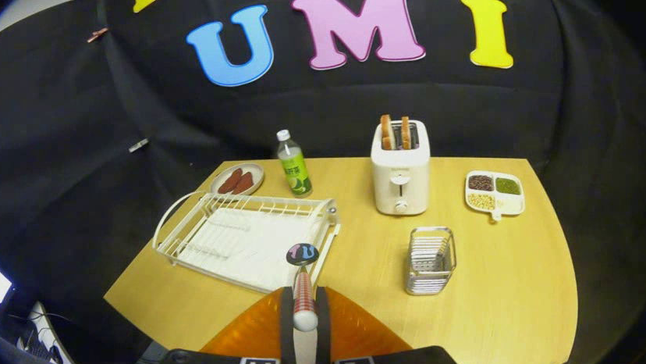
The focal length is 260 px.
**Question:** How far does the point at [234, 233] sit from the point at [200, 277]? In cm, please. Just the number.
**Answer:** 15.7

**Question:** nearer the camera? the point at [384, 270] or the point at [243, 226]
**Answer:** point at [384, 270]

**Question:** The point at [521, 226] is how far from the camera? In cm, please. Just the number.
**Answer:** 42.5

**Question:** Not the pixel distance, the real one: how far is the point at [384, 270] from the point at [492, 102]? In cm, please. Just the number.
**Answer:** 67.9

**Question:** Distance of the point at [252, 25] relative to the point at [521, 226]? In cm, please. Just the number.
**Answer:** 97.3

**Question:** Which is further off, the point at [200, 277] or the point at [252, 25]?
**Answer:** point at [252, 25]

